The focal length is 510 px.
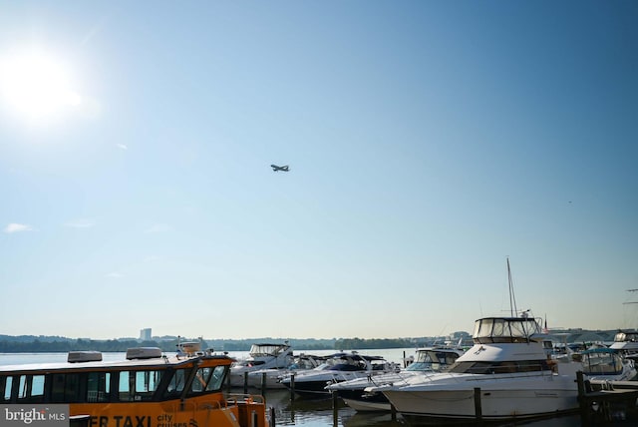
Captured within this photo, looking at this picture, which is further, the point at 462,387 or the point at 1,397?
the point at 462,387

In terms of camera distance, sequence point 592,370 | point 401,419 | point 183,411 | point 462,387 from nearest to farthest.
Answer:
point 183,411 < point 462,387 < point 401,419 < point 592,370

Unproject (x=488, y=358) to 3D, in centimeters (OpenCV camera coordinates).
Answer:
(801, 684, 2420)

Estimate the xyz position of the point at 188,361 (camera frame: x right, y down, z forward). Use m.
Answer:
(-3.34, 3.80, 13.16)

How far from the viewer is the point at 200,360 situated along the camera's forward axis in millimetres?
13422

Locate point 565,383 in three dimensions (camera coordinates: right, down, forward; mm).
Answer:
(11885, 8188, 24734)

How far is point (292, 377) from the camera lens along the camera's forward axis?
34469 millimetres

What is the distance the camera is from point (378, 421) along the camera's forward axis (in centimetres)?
2630

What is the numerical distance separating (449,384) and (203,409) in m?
13.0

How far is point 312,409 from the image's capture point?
31.2 metres

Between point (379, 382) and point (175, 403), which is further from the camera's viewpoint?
point (379, 382)

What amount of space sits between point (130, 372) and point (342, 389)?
17435 millimetres

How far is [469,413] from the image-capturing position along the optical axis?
73.6 ft

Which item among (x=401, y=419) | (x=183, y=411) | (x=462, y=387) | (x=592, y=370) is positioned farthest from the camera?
(x=592, y=370)

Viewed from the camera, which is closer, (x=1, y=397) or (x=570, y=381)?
(x=1, y=397)

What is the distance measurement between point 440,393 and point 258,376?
73.3 feet

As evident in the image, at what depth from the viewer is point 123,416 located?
41.9ft

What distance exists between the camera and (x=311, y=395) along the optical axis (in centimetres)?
3462

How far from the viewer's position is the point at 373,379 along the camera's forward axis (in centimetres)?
2798

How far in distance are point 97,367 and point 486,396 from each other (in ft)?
54.7

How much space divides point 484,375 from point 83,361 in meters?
17.0

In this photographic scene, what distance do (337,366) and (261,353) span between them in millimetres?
12721

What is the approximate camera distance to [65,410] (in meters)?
12.9
